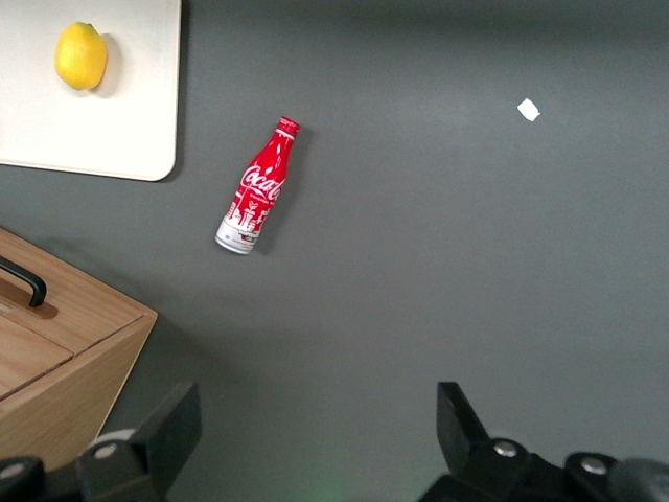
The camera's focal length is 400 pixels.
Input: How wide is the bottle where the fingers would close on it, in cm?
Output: 5.1 cm
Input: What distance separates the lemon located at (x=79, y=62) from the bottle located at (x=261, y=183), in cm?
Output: 27.2 cm
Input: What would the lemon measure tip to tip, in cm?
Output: 8.2 cm
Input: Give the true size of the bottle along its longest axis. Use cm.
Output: 18.6 cm
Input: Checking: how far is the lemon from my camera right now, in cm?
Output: 49.9 cm
